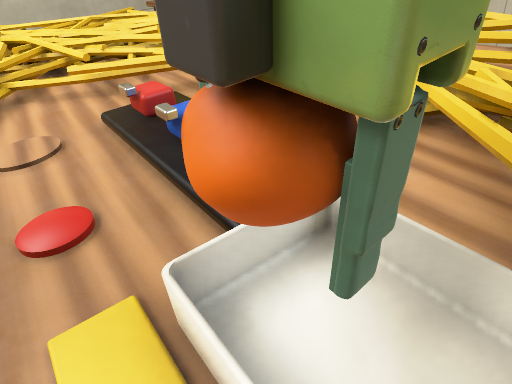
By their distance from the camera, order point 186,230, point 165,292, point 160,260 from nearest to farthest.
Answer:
point 165,292, point 160,260, point 186,230

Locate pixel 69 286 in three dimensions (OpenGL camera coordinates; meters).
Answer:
(-0.149, -0.075, -0.291)

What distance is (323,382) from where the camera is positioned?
20.1 centimetres

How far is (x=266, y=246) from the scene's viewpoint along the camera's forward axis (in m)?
0.273

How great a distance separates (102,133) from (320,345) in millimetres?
478

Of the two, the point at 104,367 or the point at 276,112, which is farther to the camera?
the point at 104,367

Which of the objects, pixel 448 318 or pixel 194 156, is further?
pixel 448 318

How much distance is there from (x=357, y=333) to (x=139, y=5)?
381.4 cm

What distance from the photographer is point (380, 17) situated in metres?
0.080

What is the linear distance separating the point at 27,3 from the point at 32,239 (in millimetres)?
3401

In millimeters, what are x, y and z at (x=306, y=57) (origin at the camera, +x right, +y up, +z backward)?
(14, 37, -101)

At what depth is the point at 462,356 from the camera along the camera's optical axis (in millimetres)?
205

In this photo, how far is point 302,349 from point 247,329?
37mm

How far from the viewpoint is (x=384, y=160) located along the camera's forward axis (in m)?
0.114

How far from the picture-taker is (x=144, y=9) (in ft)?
11.207

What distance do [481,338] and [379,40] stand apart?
0.204m

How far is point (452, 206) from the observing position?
325mm

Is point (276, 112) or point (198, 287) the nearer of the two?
point (276, 112)

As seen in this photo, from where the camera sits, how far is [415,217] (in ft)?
1.041

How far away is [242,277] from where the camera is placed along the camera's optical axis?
269 mm

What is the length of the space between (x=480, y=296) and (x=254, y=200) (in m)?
0.170

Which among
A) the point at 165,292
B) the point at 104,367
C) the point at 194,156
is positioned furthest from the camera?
the point at 165,292

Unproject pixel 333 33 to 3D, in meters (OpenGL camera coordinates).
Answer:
(0.019, 0.040, -0.091)
